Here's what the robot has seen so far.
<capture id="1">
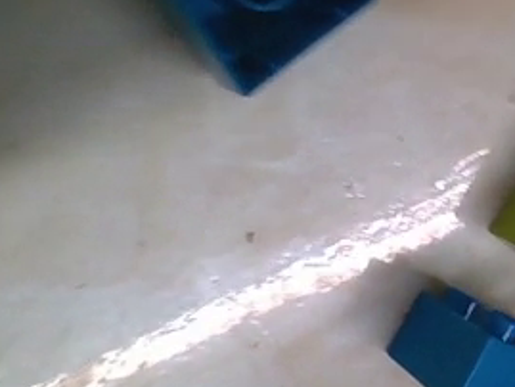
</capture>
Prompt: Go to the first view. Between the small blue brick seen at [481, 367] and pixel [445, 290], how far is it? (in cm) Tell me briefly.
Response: About 3.2 centimetres, straight-line.

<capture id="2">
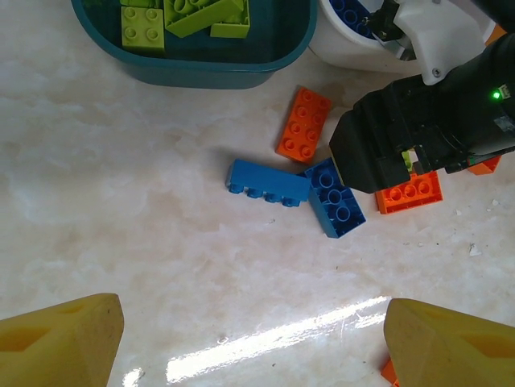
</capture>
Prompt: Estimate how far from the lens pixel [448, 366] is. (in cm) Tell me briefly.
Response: Maybe 6.6 centimetres.

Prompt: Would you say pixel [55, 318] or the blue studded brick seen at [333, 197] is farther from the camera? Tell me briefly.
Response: That's the blue studded brick seen at [333, 197].

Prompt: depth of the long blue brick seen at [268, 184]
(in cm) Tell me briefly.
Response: Around 24.9 centimetres.

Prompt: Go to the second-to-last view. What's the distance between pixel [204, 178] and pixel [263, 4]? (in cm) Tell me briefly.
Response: They're about 4.2 centimetres apart.

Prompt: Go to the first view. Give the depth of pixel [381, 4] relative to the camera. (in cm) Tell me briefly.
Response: It's roughly 16.8 centimetres from the lens.

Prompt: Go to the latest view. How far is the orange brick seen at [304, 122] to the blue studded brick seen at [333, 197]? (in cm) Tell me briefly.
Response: About 7.1 centimetres.

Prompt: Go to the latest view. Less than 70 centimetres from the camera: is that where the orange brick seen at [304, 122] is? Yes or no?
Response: yes

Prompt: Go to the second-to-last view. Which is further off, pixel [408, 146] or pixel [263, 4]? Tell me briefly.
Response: The farther one is pixel [408, 146].

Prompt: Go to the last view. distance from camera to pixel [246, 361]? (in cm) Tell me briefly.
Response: 26.7 centimetres from the camera.

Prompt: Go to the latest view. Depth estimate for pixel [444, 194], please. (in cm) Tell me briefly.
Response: The camera is 31.8 centimetres from pixel [444, 194].

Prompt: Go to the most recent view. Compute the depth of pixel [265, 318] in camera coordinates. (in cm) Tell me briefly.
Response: Roughly 27.3 centimetres from the viewpoint.

